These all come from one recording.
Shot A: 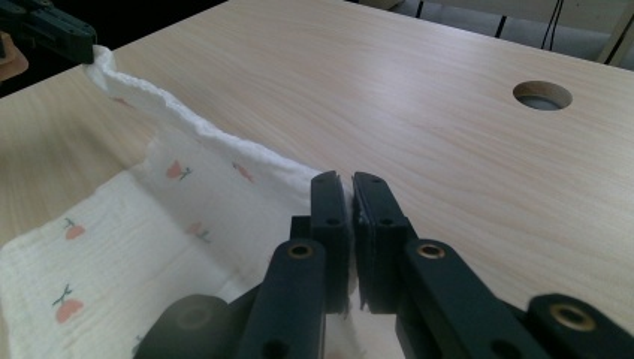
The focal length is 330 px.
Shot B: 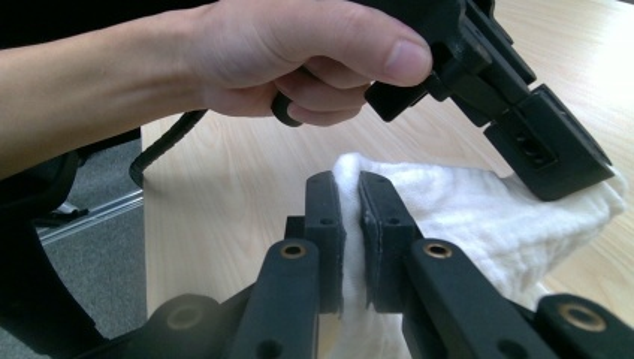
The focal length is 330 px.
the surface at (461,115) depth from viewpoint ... 29.4 centimeters.
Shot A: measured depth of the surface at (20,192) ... 31.4 centimeters.
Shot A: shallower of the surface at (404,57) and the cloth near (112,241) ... The cloth near (112,241).
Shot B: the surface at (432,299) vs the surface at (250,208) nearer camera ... The surface at (432,299).
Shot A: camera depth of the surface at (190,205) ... 27.0 centimeters.
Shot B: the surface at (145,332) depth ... 5.3 centimeters.
